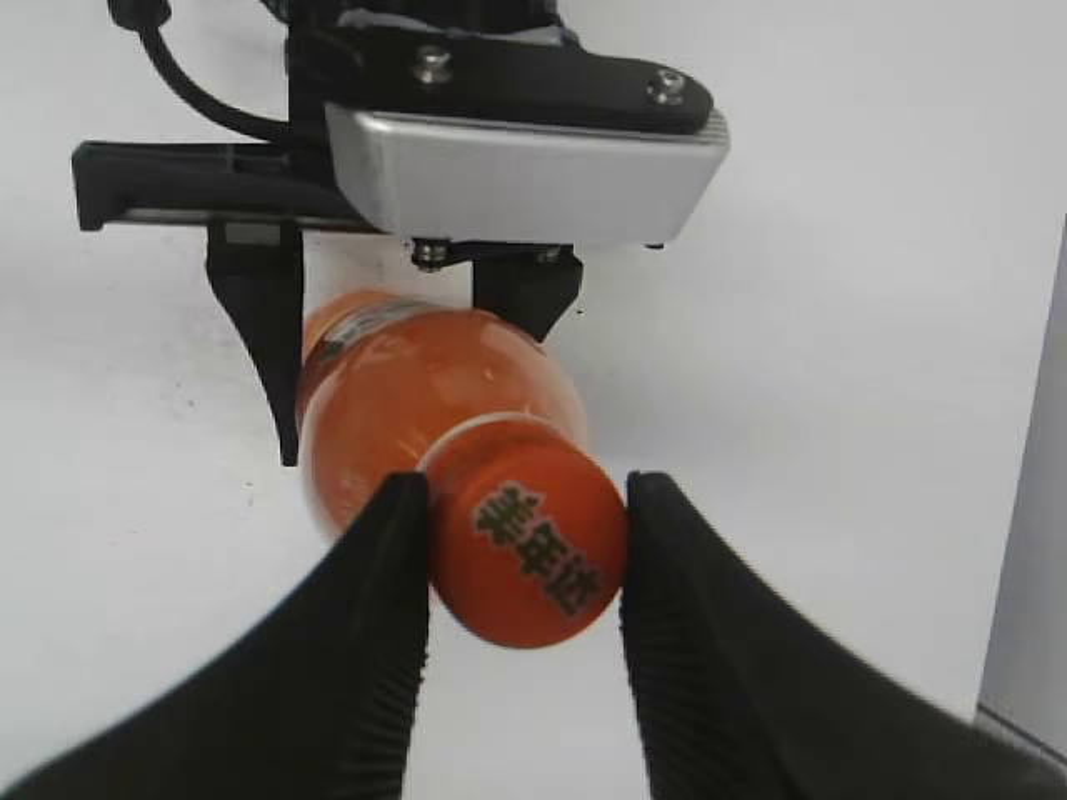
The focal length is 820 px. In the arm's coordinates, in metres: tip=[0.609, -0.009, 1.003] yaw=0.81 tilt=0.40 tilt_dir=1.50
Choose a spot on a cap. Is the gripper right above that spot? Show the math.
Cap: at (530, 547)
Where the gripper would land: (529, 541)
Gap right in the picture ≈ -0.003 m
Gap up in the picture ≈ 0.004 m
Picture right, in the arm's axes = (cos(yaw), sin(yaw)) = (cos(0.81), sin(0.81)) = (0.689, 0.724)
Picture up, in the arm's axes = (-sin(yaw), cos(yaw)) = (-0.724, 0.689)
Move = gap right * picture right + gap up * picture up = -0.003 * (0.689, 0.724) + 0.004 * (-0.724, 0.689) = (-0.005, 0.001) m
Target = tip + move = (0.609, -0.009) + (-0.005, 0.001) = (0.604, -0.008) m
Distance to move = sqrt((-0.005)^2 + 0.001^2) = 0.005 m
Lined up (within 0.02 m)? 0.005 < 0.02, so yes
